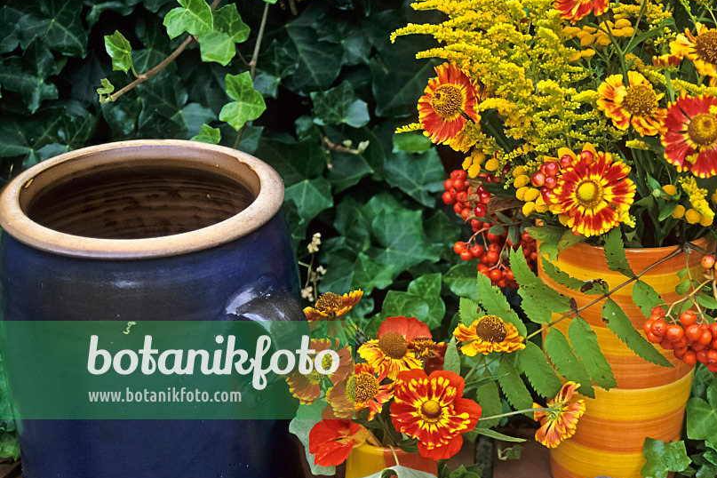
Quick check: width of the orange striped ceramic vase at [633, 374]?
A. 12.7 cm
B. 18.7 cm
A. 12.7 cm
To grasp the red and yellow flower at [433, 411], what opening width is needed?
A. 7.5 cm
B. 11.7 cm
A. 7.5 cm
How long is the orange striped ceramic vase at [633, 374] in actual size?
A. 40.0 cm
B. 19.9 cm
B. 19.9 cm
